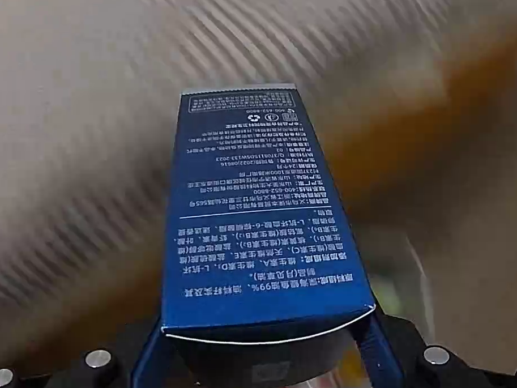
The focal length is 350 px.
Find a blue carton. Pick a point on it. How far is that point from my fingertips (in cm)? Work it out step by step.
Where the fingertips would meet: pixel (270, 298), depth ≈ 12.9 cm
Blue carton: pixel (262, 263), depth ≈ 10.4 cm
Forward = object depth - fingertip depth = 10.4 - 12.9 = -2.5 cm
Right of the fingertips ≈ -0.3 cm
Down from the fingertips ≈ -1.8 cm
Straight-line distance = √(forward² + right² + down²) = √((-2.5)² + (-0.3)² + (-1.8)²) = 3.1 cm
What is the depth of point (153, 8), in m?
0.277
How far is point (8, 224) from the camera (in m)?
0.202
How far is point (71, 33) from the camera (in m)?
0.286
